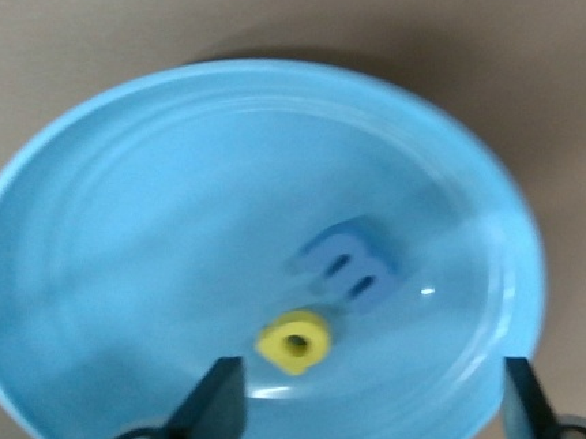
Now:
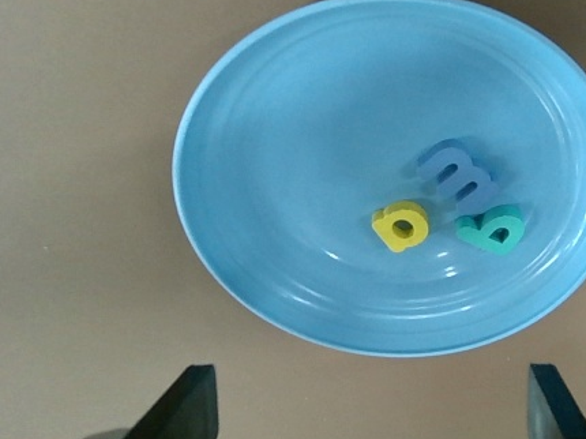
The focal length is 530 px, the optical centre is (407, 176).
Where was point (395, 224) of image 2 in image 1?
[286, 341]
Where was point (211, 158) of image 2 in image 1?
[33, 296]
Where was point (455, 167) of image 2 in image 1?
[347, 257]
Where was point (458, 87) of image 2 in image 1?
[328, 167]
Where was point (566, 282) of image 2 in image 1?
hidden
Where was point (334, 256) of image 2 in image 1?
hidden
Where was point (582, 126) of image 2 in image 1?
[481, 191]
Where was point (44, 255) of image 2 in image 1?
out of view
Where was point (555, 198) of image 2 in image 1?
[471, 280]
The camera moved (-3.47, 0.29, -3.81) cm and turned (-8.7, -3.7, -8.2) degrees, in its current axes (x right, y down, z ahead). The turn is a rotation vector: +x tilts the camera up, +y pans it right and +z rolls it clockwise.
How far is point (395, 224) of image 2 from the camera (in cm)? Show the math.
Same point in image 1: (286, 341)
Lens distortion: small
Without the rotation = (286, 341) rotated by (8.7, 3.7, 8.2) degrees = (309, 239)
Disparity in x = 309 - 395 = -86 px
Pixels from centre = 309 - 407 = -98 px
Depth = (focal length · move right - pixels from centre · move ahead) / disparity = (530 · (-3.47) - (-98) · (-3.81)) / (-86) = (-1839.1 - 373.38) / (-86) = -2212.48 / (-86) = 25.7 cm
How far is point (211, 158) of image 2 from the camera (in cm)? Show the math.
Same point in image 1: (33, 296)
Lens distortion: small
Without the rotation = (33, 296) rotated by (8.7, 3.7, 8.2) degrees = (80, 162)
Disparity in x = 80 - 211 = -131 px
Pixels from centre = 80 - 407 = -327 px
Depth = (focal length · move right - pixels from centre · move ahead) / disparity = (530 · (-3.47) - (-327) · (-3.81)) / (-131) = (-1839.1 - 1245.87) / (-131) = -3084.97 / (-131) = 23.5 cm
